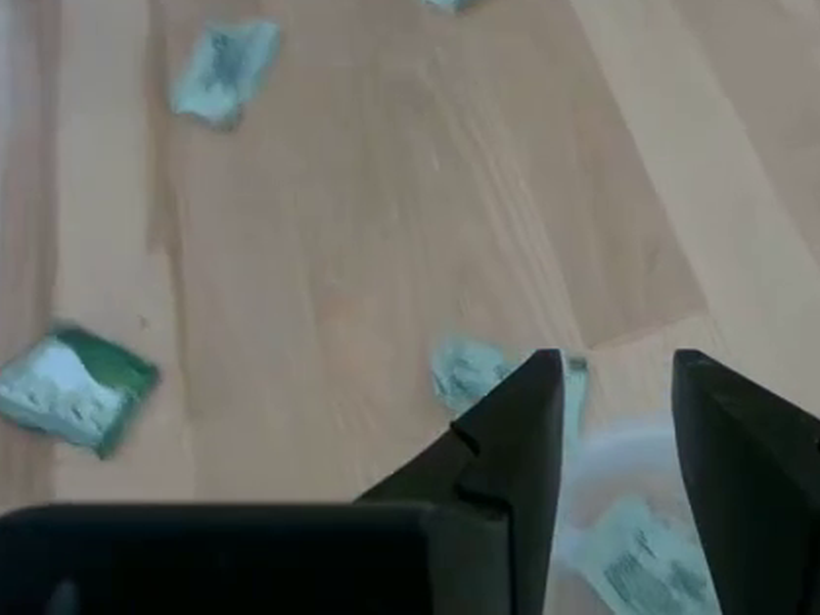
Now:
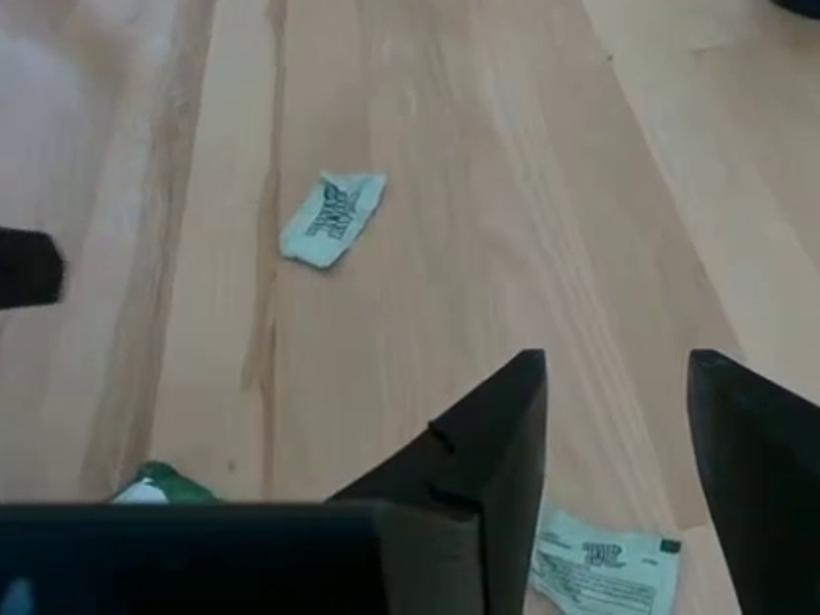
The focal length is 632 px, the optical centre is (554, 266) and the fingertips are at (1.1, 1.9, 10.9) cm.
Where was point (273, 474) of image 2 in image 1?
[187, 330]
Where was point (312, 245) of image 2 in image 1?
[205, 101]
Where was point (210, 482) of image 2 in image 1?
[122, 338]
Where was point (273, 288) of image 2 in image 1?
[167, 148]
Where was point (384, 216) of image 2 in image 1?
[281, 67]
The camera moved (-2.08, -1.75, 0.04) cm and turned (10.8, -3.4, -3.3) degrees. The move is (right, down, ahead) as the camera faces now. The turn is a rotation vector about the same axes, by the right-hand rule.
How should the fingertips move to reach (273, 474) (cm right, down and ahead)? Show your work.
Same point in image 1: (187, 330)
Lens distortion: small
With the camera's turn undone = (187, 330) rotated by (-10.8, 3.4, 3.3) degrees = (218, 429)
Parallax in x = 218 - 273 = -55 px
Pixels from centre = 218 - 554 = -336 px
Depth = (focal length · move right - pixels from centre · move ahead) / parallax = (632 · (-2.08) - (-336) · 0.04) / (-55) = (-1314.56 - (-13.44)) / (-55) = -1301.12 / (-55) = 23.7 cm
Right of the camera = (x - centre x) · depth / focal length = (273 - 554) · 23.7 / 632 = -10.5 cm
Down from the camera = (y - centre y) · depth / focal length = (474 - 266) · 23.7 / 632 = 7.8 cm
From the fingertips = (right, down, depth) - fingertips = (-10.5, 7.8, 23.7) - (1.1, 1.9, 10.9) = (-11.6, 5.9, 12.8) cm
Would the fingertips close on that exact spot? no
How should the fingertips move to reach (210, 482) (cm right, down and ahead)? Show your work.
Same point in image 1: (122, 338)
Lens distortion: small
With the camera's turn undone = (122, 338) rotated by (-10.8, 3.4, 3.3) degrees = (154, 433)
Parallax in x = 154 - 210 = -56 px
Pixels from centre = 154 - 554 = -400 px
Depth = (focal length · move right - pixels from centre · move ahead) / parallax = (632 · (-2.08) - (-400) · 0.04) / (-56) = (-1314.56 - (-16)) / (-56) = -1298.56 / (-56) = 23.2 cm
Right of the camera ≈ -12.8 cm
Down from the camera ≈ 8.1 cm
From the fingertips = (right, down, depth) - fingertips = (-12.8, 8.1, 23.2) - (1.1, 1.9, 10.9) = (-13.9, 6.2, 12.3) cm
Would the fingertips close on that exact spot? no
